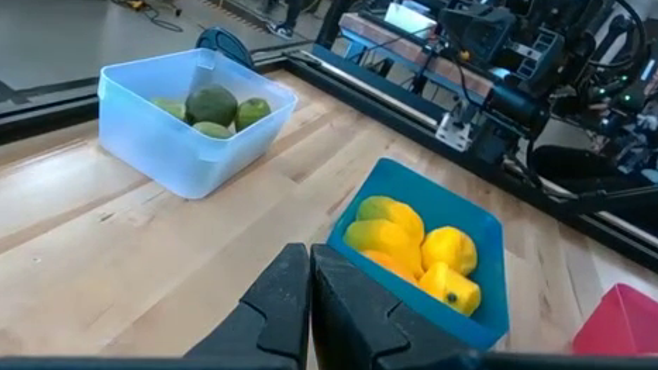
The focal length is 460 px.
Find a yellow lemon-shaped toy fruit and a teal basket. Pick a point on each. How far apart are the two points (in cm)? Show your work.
Yellow lemon-shaped toy fruit: at (378, 207), depth ≈ 39.8 cm
Teal basket: at (444, 210), depth ≈ 43.4 cm
Difference in the image plane ≈ 7.2 cm
Depth difference = 43.4 − 39.8 = 3.6 cm
Straight-line distance = √(difference in the image plane² + depth difference²) = √(7.2² + 3.6²) = 8.0 cm
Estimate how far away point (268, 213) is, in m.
0.415
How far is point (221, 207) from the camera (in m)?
0.397
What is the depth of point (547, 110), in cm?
63.6
